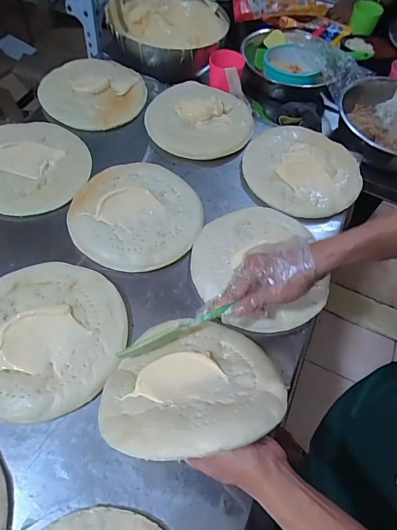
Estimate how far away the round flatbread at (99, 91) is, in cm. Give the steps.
Opposite edges: (37, 93), (147, 93)
True size ≈ 21.8 cm
Size in the image = 147 - 37 = 110 px
Focal length ≈ 350 px
Depth = focal length · true size / size in the image = 350 · 21.8 / 110 = 69.4 cm
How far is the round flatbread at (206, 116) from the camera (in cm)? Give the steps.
Opposite edges: (144, 121), (254, 121)
True size ≈ 20.9 cm
Size in the image = 254 - 144 = 110 px
Depth = focal length · true size / size in the image = 350 · 20.9 / 110 = 66.5 cm
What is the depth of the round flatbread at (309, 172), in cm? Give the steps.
Opposite edges: (242, 172), (360, 172)
True size ≈ 20.9 cm
Size in the image = 360 - 242 = 118 px
Depth = focal length · true size / size in the image = 350 · 20.9 / 118 = 62.0 cm
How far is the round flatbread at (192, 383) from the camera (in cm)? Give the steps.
Opposite edges: (102, 394), (287, 394)
True size ≈ 20.1 cm
Size in the image = 287 - 102 = 185 px
Depth = focal length · true size / size in the image = 350 · 20.1 / 185 = 38.0 cm
